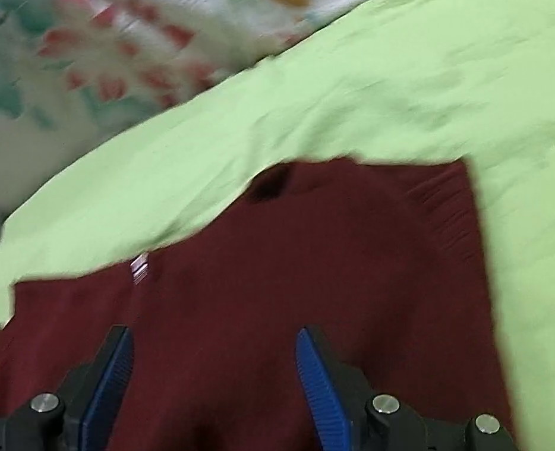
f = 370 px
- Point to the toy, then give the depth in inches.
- can't see any toy
